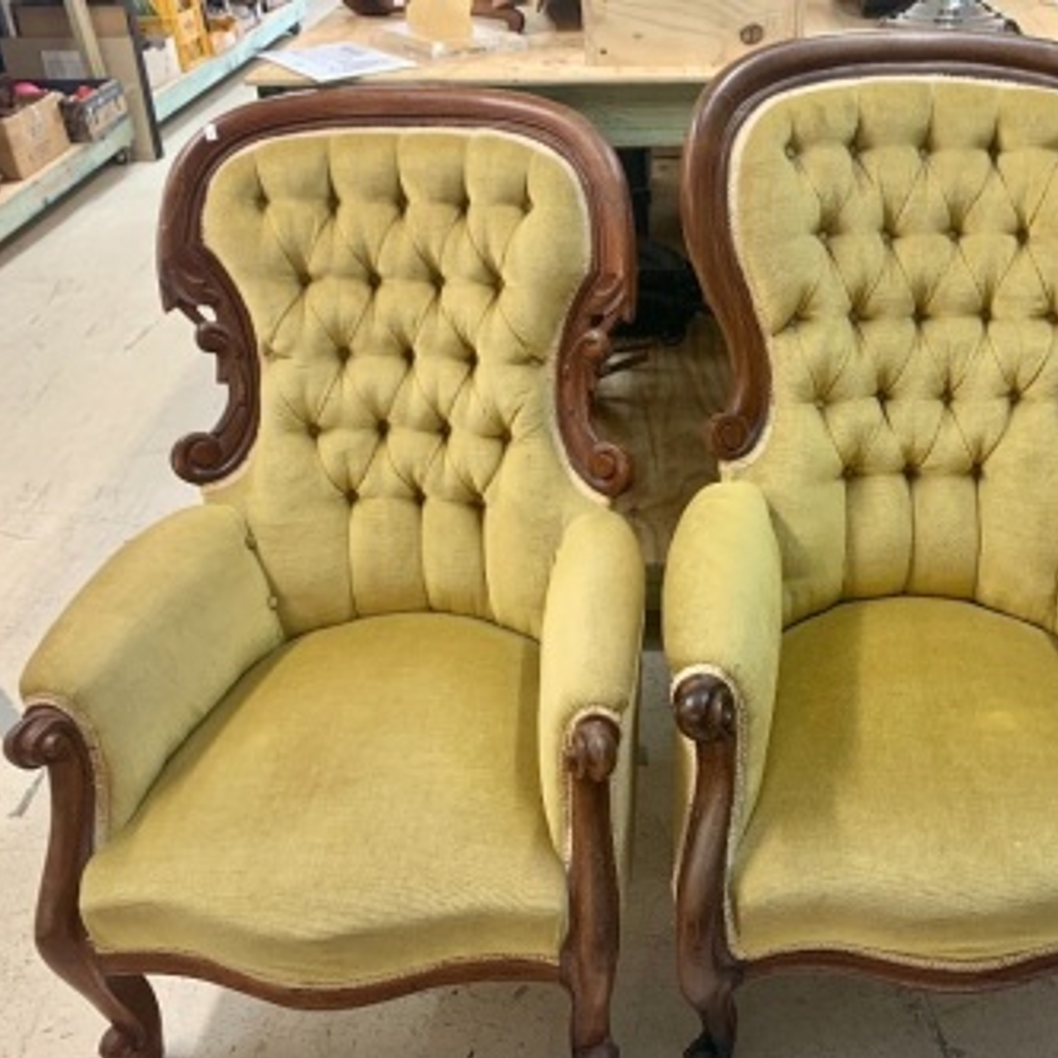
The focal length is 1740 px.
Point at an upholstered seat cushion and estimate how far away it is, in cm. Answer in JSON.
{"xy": [351, 811], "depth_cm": 186.1}
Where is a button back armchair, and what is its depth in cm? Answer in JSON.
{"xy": [942, 551], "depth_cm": 216.1}
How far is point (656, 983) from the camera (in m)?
2.129
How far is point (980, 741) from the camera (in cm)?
193.0
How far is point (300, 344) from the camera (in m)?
2.083
